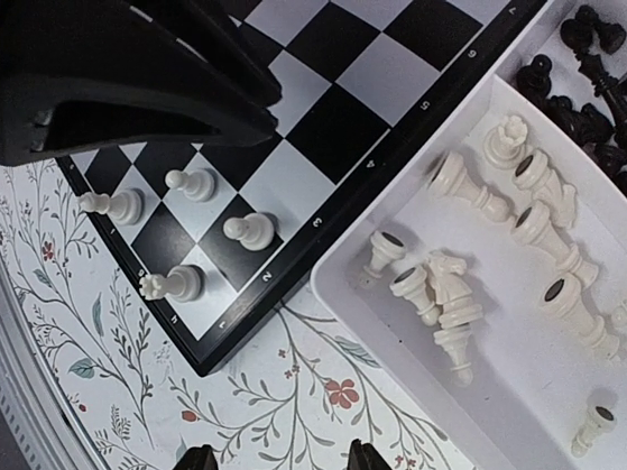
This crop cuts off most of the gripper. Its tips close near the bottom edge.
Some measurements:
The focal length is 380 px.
1. Which ways, and how much each, should the gripper shift so its fingertips land on the white chessmen at (535,176)?
Right by 9.5 cm, up by 6.8 cm, forward by 5.6 cm
2. Determine whether the gripper is lined up with the white pawn at (254,230) to a tolerance of 5 cm. (yes/no)
Yes
3. Q: in the end effector's frame, how should the end effector translate to align with the black chessmen at (533,77)?
Right by 10.3 cm, up by 10.6 cm
4. In which lateral direction, left or right, does the white tray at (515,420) sit relative to the gripper?
Right
5. Would the hand remain short of the black chessmen at (533,77) following a 10 cm forward move along its axis? (yes/no)
No
6. Along the gripper's forward direction, how far do the fingertips have left to the white pawn at (254,230)?
Approx. 8.7 cm
7. What is the depth gap between the gripper fingertips and the white tray, along the approach direction only?
Approx. 2.9 cm
